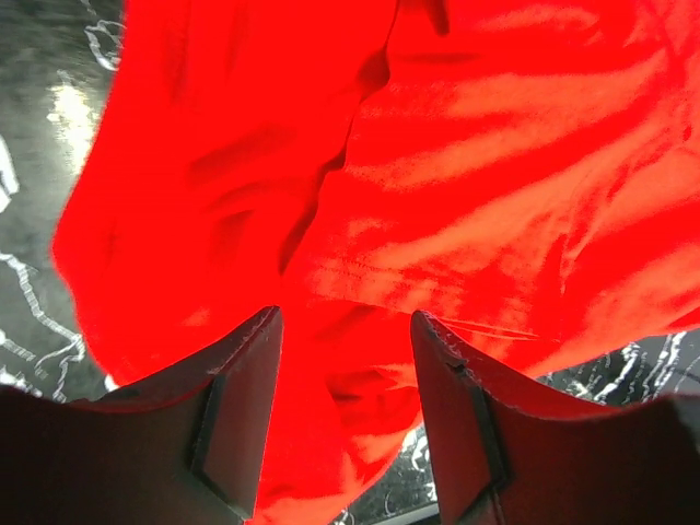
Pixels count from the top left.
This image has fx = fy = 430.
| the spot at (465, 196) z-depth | 203 mm. |
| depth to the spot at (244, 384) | 98 mm. |
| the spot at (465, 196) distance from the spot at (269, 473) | 169 mm. |
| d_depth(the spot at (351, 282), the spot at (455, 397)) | 107 mm. |
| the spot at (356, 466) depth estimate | 223 mm. |
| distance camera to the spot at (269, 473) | 216 mm. |
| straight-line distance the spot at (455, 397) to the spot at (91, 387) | 182 mm. |
